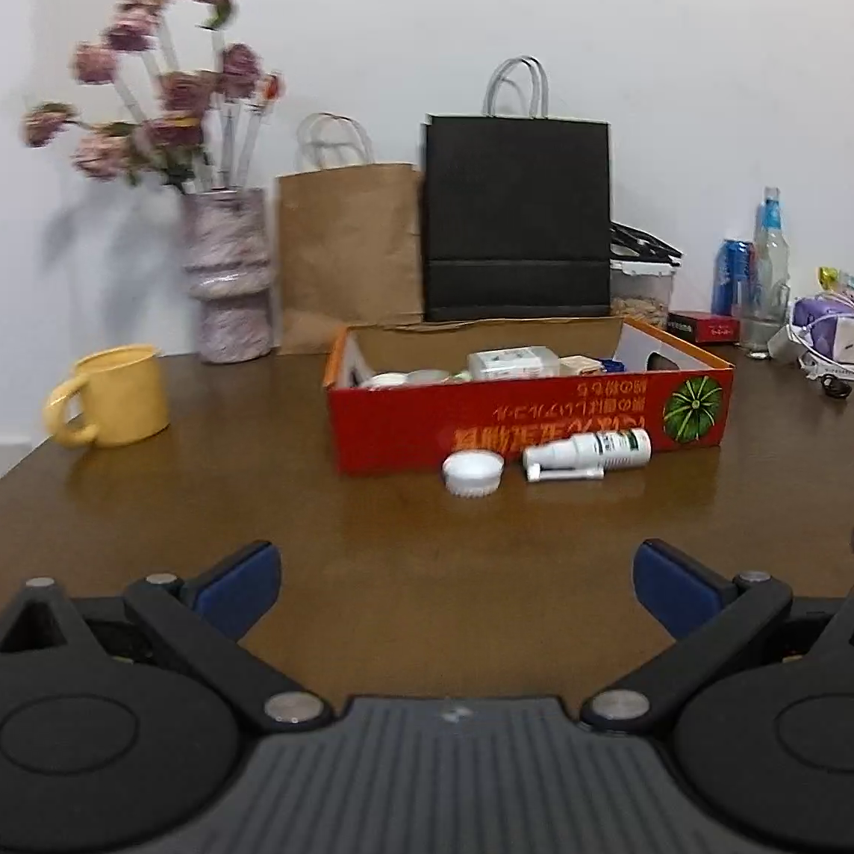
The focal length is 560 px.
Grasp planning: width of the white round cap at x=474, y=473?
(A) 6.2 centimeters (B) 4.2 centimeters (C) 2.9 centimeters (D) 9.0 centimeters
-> B
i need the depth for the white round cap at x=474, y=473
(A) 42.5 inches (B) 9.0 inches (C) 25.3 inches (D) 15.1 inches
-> D
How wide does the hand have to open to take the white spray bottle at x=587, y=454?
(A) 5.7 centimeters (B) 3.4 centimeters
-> B
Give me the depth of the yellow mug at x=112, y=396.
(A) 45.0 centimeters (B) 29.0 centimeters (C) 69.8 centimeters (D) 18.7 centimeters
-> A
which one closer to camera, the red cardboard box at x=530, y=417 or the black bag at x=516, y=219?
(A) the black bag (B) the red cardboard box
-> B
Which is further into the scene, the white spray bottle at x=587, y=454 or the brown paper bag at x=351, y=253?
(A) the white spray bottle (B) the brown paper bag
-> B
